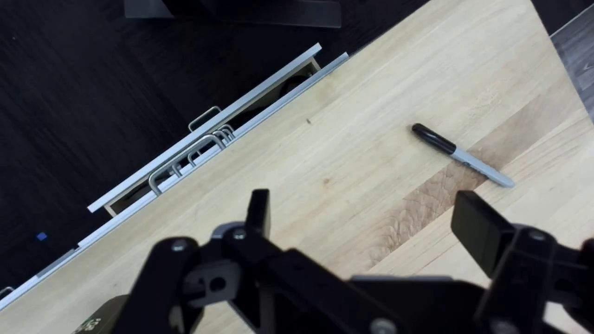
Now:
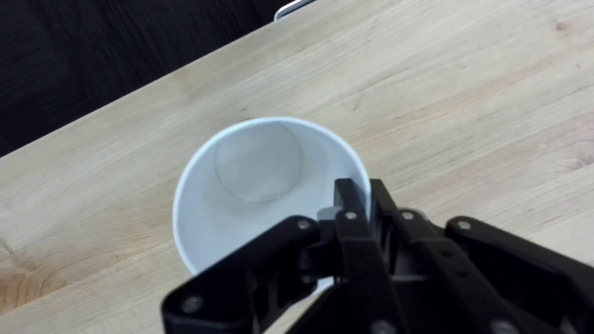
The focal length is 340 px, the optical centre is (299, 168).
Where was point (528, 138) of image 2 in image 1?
[330, 254]
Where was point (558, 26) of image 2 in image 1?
[324, 181]
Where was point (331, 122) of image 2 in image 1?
hidden
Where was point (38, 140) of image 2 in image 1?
out of view
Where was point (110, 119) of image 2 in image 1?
[10, 317]
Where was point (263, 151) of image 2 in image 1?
hidden
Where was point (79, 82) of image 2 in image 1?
[13, 206]
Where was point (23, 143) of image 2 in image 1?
out of view
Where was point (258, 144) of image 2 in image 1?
hidden
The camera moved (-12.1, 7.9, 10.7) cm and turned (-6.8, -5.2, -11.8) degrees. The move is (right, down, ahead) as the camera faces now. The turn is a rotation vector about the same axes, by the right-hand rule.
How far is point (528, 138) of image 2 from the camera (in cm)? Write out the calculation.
In image 1: (330, 254)
Lens distortion: small
With the camera's turn undone = (330, 254) rotated by (6.8, 5.2, 11.8) degrees = (346, 221)
Parallax in x = 346 - 528 = -182 px
Pixels from centre = 346 - 299 = 47 px
Depth = (focal length × move right - pixels from centre × move ahead) / parallax = (340 × (-12.1) - 47 × 10.7) / (-182) = (-4114 - 502.9) / (-182) = -4616.9 / (-182) = 25.4 cm
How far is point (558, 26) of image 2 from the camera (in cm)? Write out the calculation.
In image 1: (324, 181)
Lens distortion: small
With the camera's turn undone = (324, 181) rotated by (6.8, 5.2, 11.8) degrees = (356, 149)
Parallax in x = 356 - 558 = -202 px
Pixels from centre = 356 - 299 = 57 px
Depth = (focal length × move right - pixels from centre × move ahead) / parallax = (340 × (-12.1) - 57 × 10.7) / (-202) = (-4114 - 609.9) / (-202) = -4723.9 / (-202) = 23.4 cm
